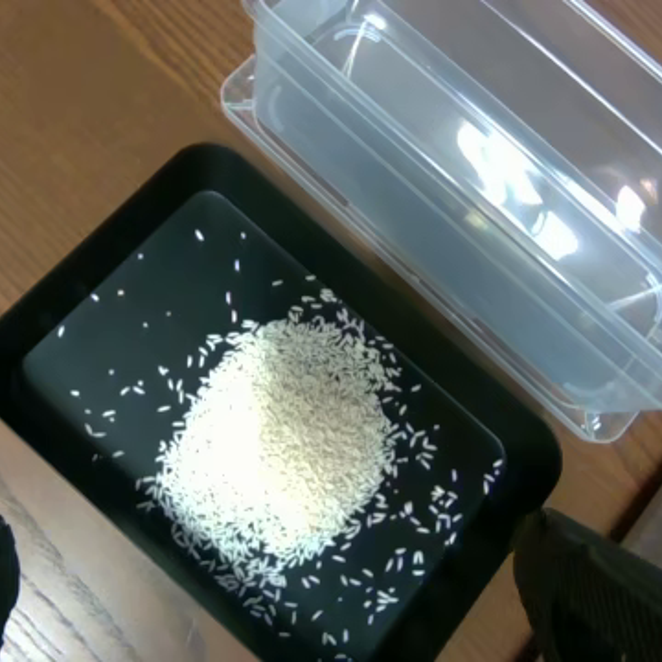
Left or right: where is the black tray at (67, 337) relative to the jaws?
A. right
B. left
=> B
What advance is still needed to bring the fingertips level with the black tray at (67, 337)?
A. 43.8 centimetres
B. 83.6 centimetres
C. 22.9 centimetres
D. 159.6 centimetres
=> C
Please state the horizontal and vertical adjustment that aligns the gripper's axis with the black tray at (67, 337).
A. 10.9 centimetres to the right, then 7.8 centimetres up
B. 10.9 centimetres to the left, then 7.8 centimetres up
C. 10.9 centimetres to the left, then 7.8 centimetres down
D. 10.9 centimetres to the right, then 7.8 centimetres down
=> C
